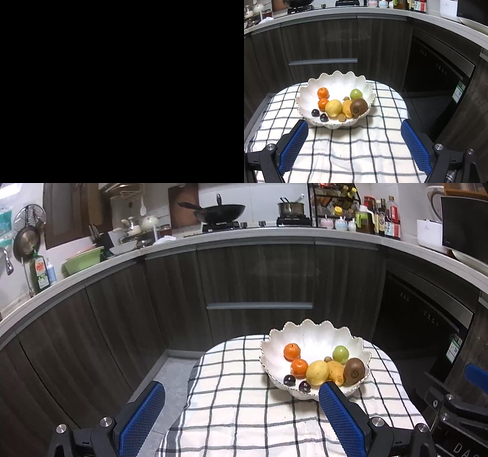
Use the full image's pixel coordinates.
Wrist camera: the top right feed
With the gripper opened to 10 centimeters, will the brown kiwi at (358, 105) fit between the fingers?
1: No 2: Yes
2

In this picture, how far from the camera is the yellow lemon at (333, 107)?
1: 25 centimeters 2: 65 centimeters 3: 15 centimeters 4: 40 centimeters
4

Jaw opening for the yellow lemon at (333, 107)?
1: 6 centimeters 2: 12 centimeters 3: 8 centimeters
1

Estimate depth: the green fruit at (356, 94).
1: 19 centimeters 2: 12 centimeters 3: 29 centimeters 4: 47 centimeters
4

